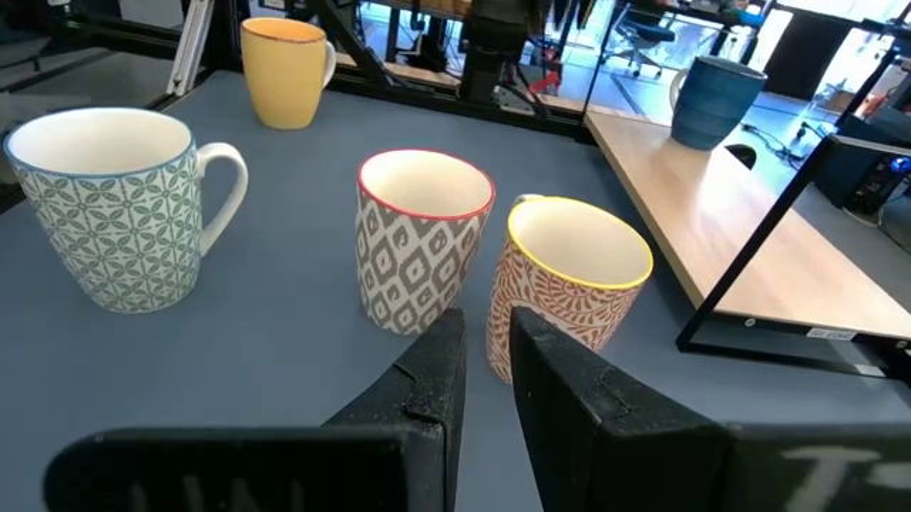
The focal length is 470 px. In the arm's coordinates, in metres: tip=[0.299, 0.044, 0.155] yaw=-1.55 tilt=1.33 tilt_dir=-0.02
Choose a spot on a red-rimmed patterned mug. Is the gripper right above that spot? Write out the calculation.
Red-rimmed patterned mug: pixel (420, 235)
Where the gripper would land: below the image
Gap right in the image ≈ -0.020 m
Gap up in the image ≈ 0.135 m
Image right, in the arm's axes = (cos(yaw), sin(yaw)) = (cos(-1.55), sin(-1.55)) = (0.021, -1.000)
Image up, in the arm's axes = (-sin(yaw), cos(yaw)) = (1.000, 0.021)
Move = gap right * image right + gap up * image up = -0.020 * (0.021, -1.000) + 0.135 * (1.000, 0.021) = (0.135, 0.023) m
Goal = tip + move = (0.299, 0.044) + (0.135, 0.023) = (0.434, 0.067) m
Length of the move = sqrt(0.135^2 + 0.023^2) = 0.137 m
Lined up (within 0.02 m)? 0.137 >= 0.02, so no
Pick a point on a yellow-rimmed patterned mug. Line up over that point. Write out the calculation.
Yellow-rimmed patterned mug: pixel (568, 290)
Where the gripper would land: below the image
Gap right in the image ≈ 0.055 m
Gap up in the image ≈ 0.100 m
Image right, in the arm's axes = (cos(yaw), sin(yaw)) = (cos(-1.55), sin(-1.55)) = (0.021, -1.000)
Image up, in the arm's axes = (-sin(yaw), cos(yaw)) = (1.000, 0.021)
Move = gap right * image right + gap up * image up = 0.055 * (0.021, -1.000) + 0.100 * (1.000, 0.021) = (0.101, -0.053) m
Goal = tip + move = (0.299, 0.044) + (0.101, -0.053) = (0.400, -0.009) m
Length of the move = sqrt(0.101^2 + (-0.053)^2) = 0.114 m
Already lined up (within 0.02 m)? 0.114 >= 0.02, so no
